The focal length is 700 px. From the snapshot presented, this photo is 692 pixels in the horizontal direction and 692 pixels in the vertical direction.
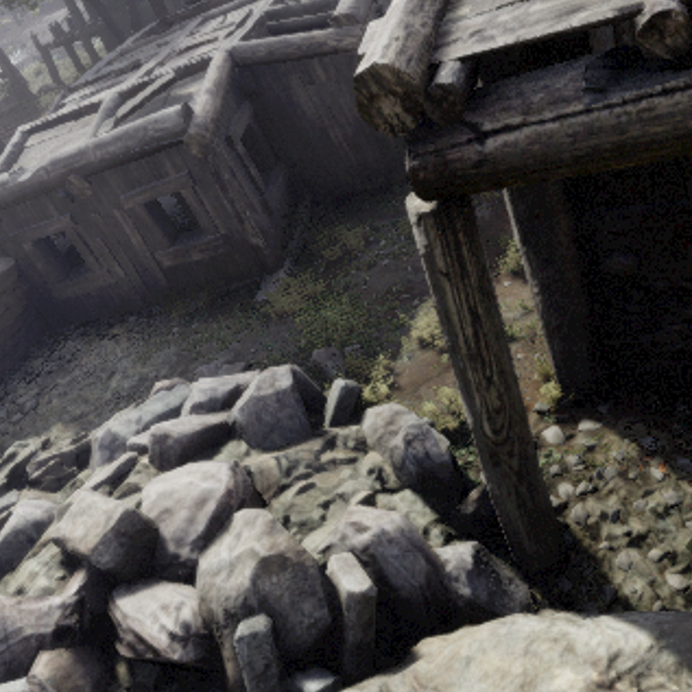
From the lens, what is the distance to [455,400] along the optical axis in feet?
25.7

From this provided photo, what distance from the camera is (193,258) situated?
11.6 metres

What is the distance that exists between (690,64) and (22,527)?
7293 mm

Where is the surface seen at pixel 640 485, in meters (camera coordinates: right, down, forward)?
(2.62, 1.18, 6.34)

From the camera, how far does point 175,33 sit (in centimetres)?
1553

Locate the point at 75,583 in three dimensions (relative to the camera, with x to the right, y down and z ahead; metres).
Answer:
(-2.26, 1.93, 6.37)

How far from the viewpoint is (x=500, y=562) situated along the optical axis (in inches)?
242

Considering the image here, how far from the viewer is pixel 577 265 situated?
20.8ft

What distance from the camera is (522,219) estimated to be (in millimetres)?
6098

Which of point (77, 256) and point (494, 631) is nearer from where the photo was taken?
point (494, 631)

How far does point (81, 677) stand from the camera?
234 inches

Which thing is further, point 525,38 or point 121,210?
point 121,210

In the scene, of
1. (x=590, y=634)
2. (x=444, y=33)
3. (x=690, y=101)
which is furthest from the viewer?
(x=590, y=634)

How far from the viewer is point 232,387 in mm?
8455

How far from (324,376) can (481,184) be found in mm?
5469

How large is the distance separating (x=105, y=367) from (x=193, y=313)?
1.59 m

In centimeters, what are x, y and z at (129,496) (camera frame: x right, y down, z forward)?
(-207, 138, 716)

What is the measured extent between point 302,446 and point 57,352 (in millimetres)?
6950

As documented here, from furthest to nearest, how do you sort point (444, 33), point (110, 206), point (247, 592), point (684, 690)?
1. point (110, 206)
2. point (247, 592)
3. point (684, 690)
4. point (444, 33)

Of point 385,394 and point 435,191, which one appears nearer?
point 435,191

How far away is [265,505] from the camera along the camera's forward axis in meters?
6.59

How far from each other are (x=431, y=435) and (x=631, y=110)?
14.0ft

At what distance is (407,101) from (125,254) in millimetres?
9154
